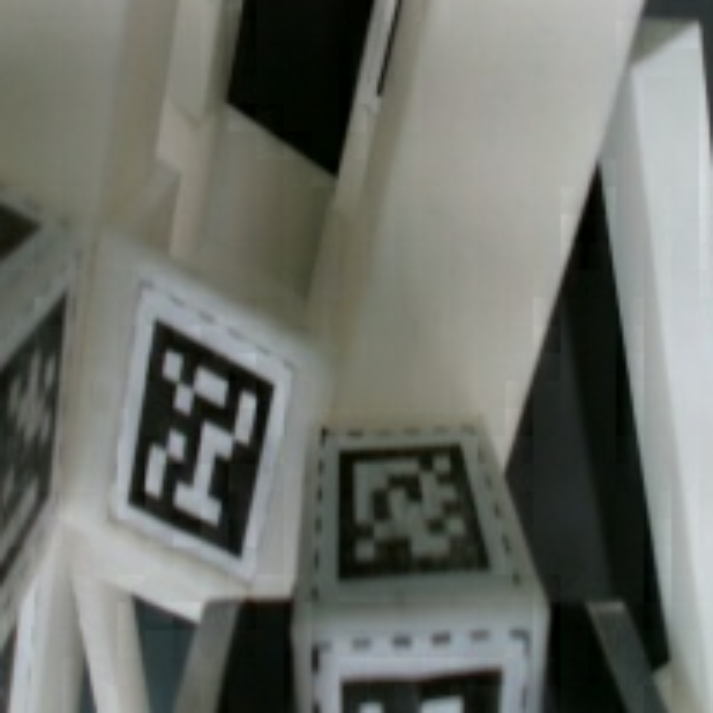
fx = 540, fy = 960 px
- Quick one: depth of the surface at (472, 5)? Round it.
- roughly 9 centimetres
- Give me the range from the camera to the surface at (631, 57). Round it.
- roughly 16 centimetres
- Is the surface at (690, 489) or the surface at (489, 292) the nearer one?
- the surface at (489, 292)
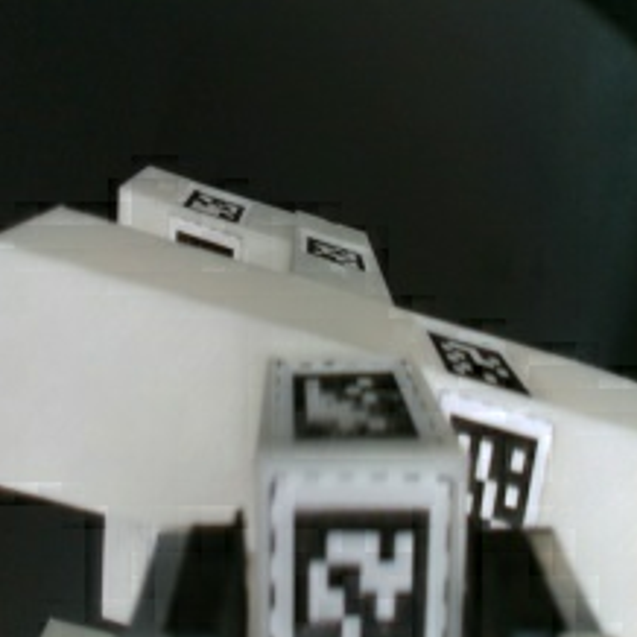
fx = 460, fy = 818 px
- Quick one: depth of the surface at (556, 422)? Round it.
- roughly 10 centimetres
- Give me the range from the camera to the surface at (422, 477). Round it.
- roughly 6 centimetres
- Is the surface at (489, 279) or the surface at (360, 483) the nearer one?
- the surface at (360, 483)
